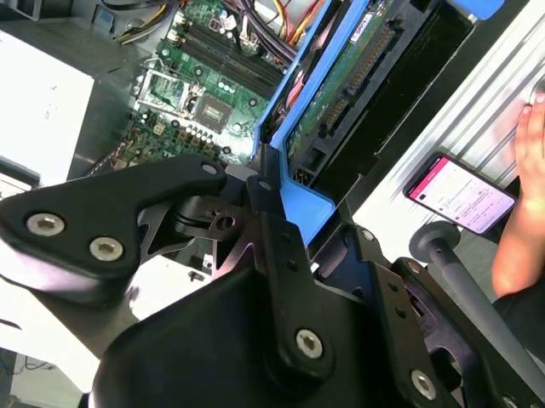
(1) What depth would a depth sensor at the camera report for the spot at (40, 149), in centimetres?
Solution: About 31 centimetres.
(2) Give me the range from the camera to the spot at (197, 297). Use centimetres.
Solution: About 7 centimetres.
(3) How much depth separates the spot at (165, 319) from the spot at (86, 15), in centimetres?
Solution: About 32 centimetres.
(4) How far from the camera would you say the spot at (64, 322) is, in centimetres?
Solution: About 6 centimetres.
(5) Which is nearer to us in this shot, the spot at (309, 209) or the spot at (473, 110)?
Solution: The spot at (309, 209).
